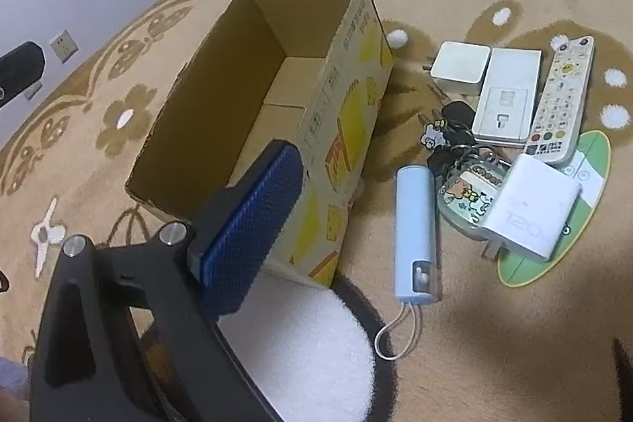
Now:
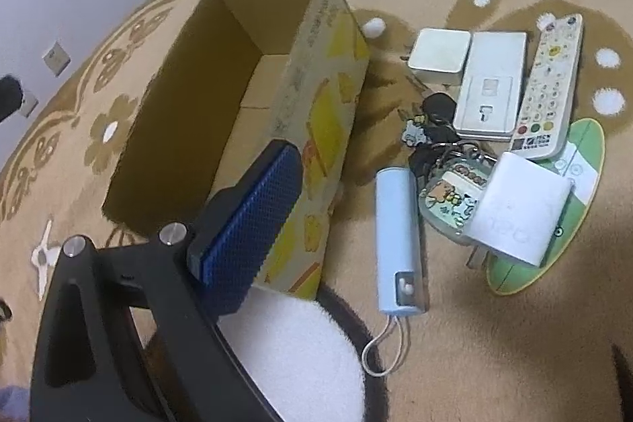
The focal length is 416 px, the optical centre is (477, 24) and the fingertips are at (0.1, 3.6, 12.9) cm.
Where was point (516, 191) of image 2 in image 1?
[530, 190]
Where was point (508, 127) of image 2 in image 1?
[522, 134]
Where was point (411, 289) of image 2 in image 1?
[426, 278]
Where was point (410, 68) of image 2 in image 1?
[432, 77]
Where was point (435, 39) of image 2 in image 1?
[456, 52]
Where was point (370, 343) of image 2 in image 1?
[383, 328]
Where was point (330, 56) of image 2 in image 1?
[361, 60]
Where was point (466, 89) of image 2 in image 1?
[485, 98]
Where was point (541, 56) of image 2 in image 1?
[554, 72]
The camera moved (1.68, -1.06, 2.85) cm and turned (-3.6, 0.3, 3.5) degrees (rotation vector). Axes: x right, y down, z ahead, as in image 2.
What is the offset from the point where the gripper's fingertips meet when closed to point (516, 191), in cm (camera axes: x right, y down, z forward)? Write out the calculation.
Same point in image 1: (530, 190)
Lens distortion: small
Without the rotation = (530, 190) rotated by (3.6, -0.3, -3.5) degrees = (536, 157)
Shift in y = 157 - 191 = -34 px
Pixels from centre = 157 - 24 = 133 px
Depth = (focal length * move down - pixels from centre * move ahead) / shift = (416 * (-1.06) - 133 * 2.85) / (-34) = (-440.96 - 379.05) / (-34) = -820.01 / (-34) = 24.1 cm
Right of the camera: about 2.4 cm
Down from the camera: about 10.3 cm
Offset = (right, down, depth) - fingertips = (2.4, 10.3, 24.1) - (0.1, 3.6, 12.9) = (2.3, 6.7, 11.2) cm
Is that point where the fingertips would close? no
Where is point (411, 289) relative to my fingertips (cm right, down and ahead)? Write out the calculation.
Same point in image 1: (426, 278)
Lens distortion: too large to triangulate
Depth by eye: about 22.3 cm
Right of the camera: about -4.2 cm
Down from the camera: about 16.8 cm
Offset = (right, down, depth) - fingertips = (-4.2, 16.8, 22.3) - (0.1, 3.6, 12.9) = (-4.3, 13.2, 9.4) cm
Is that point where the fingertips would close? no
